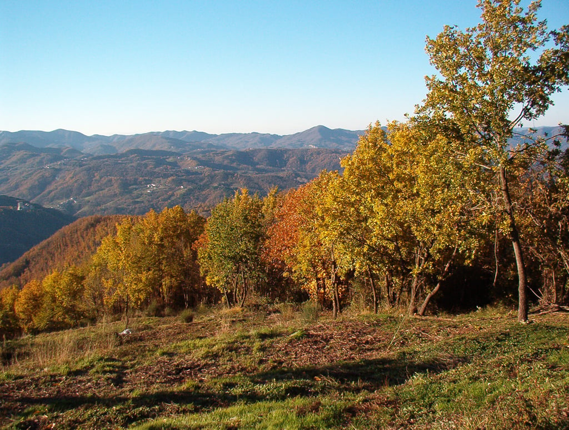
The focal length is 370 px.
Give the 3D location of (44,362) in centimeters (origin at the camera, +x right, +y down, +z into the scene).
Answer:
(-768, 472, 1180)

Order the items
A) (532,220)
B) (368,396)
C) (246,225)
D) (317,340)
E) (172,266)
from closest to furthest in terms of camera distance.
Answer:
(368,396)
(317,340)
(532,220)
(246,225)
(172,266)

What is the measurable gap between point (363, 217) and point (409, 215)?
110 inches

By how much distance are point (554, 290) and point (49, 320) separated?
182 feet

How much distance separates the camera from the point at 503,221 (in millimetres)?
13070

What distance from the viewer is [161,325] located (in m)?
19.9

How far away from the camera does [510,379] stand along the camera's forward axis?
718 cm

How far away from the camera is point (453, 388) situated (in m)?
7.16

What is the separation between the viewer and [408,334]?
12.2 m

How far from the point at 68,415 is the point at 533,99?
15.0 meters

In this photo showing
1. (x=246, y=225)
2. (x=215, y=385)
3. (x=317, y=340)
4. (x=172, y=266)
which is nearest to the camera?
(x=215, y=385)

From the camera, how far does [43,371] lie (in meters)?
10.7

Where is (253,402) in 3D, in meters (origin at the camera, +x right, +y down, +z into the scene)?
(-0.64, 3.90, 7.70)

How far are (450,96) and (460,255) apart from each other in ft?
23.7

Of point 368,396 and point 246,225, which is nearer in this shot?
point 368,396

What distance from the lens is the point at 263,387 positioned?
27.6 ft

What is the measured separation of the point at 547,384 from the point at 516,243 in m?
7.01

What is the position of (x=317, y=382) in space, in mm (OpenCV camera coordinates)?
(756, 3889, 8586)

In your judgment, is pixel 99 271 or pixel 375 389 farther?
pixel 99 271

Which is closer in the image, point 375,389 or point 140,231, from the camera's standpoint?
point 375,389

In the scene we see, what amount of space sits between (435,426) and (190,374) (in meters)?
6.64

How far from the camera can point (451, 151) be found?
42.4ft

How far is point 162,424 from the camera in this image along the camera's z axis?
6637mm
